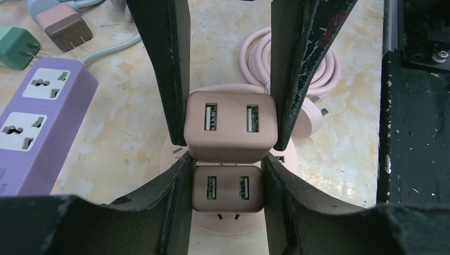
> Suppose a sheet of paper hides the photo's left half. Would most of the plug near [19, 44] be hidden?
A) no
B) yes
B
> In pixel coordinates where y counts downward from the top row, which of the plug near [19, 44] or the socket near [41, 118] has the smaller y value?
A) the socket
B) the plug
B
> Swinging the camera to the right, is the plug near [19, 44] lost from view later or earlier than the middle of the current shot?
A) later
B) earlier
B
